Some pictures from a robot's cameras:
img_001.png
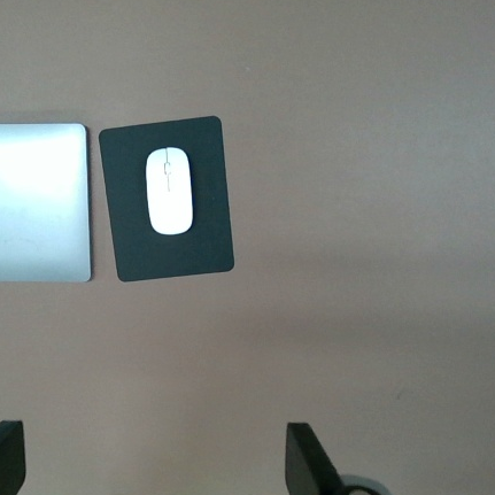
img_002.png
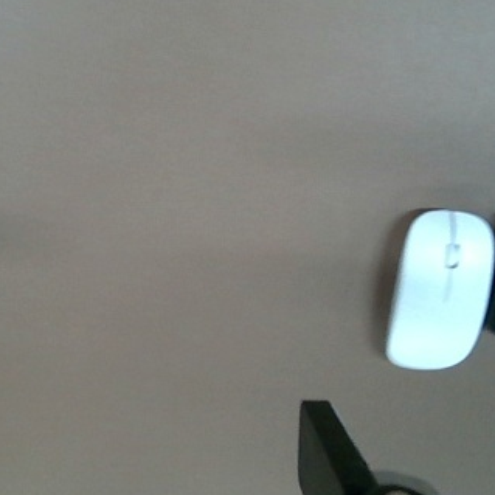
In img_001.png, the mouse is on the left.
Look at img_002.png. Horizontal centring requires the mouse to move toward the left.
